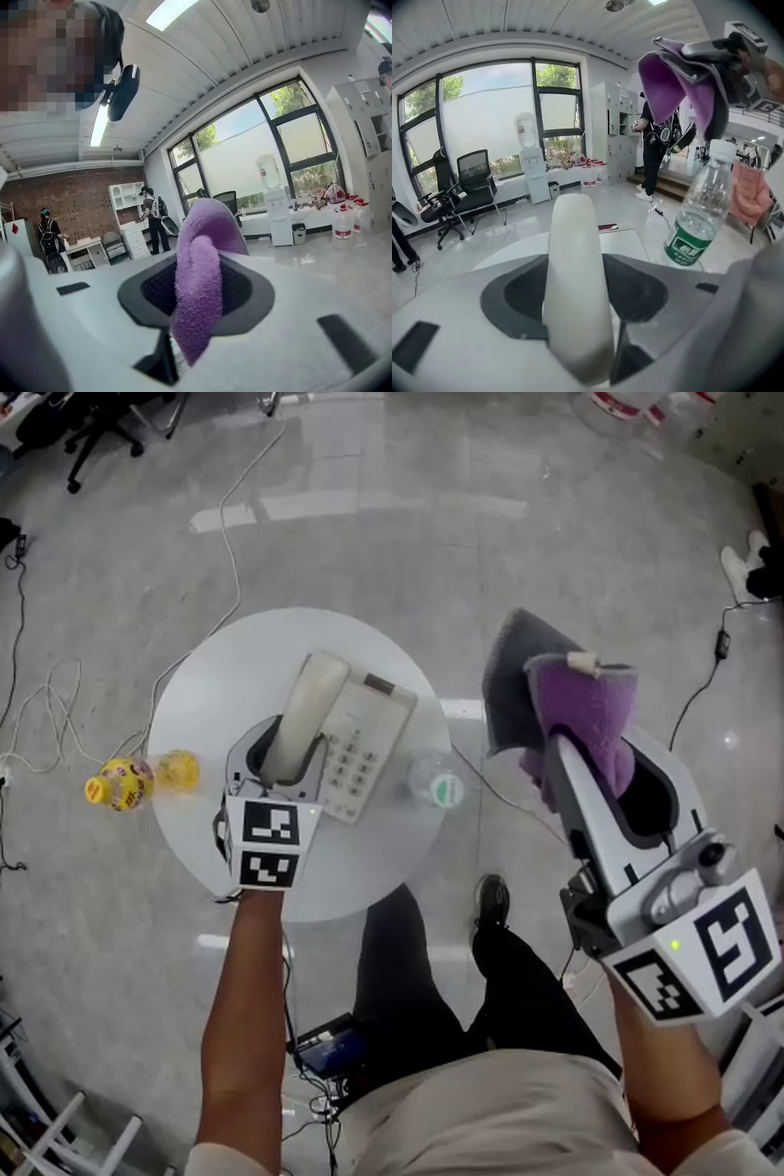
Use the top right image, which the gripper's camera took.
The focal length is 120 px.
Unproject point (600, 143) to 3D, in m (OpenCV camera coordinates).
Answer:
(0.231, -0.966, 2.032)

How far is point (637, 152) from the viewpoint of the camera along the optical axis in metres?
2.389

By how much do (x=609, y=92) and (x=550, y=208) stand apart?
6.973 feet

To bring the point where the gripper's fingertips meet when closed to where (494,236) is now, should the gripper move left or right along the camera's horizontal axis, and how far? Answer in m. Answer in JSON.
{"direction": "left", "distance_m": 1.126}

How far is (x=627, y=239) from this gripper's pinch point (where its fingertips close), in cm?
10.9

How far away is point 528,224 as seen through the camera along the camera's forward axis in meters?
1.327

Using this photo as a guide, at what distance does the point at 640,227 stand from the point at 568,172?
5.116 ft

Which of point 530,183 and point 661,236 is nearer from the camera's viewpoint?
point 661,236

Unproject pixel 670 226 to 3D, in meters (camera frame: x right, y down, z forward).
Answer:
(0.998, 0.357, 1.241)

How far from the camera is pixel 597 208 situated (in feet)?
5.373

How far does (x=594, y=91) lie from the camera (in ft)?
5.523

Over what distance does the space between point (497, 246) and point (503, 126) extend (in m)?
1.932

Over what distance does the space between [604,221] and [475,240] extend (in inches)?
64.85

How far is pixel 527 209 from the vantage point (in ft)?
5.354

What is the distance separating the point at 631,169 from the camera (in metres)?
2.473

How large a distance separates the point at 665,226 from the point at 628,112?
2030mm

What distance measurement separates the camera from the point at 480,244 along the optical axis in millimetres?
954

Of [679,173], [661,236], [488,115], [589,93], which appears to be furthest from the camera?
[679,173]

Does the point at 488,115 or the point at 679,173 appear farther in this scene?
the point at 679,173

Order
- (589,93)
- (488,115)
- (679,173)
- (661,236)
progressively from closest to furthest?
(661,236)
(488,115)
(589,93)
(679,173)

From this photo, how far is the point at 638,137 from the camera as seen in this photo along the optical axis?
2.249 meters

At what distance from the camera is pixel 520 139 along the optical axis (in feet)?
4.416

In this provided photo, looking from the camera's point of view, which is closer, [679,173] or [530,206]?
[530,206]

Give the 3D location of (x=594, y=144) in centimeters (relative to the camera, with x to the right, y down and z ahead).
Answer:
(14.1, -101.4, 216.4)

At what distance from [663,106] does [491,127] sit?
7.826 ft

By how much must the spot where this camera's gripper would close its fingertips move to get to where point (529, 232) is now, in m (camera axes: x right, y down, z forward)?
(-0.677, 0.378, 1.105)

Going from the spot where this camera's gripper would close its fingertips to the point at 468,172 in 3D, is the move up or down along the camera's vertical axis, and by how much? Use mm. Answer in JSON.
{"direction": "up", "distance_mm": 380}
